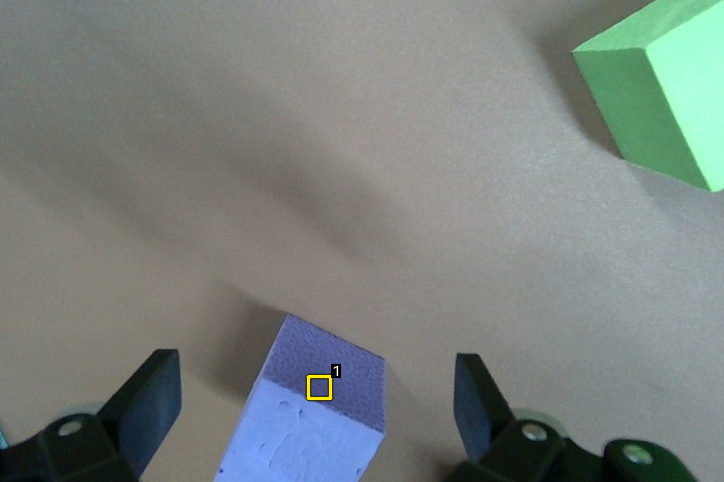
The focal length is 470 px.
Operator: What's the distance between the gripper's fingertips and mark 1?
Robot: ~50 millimeters
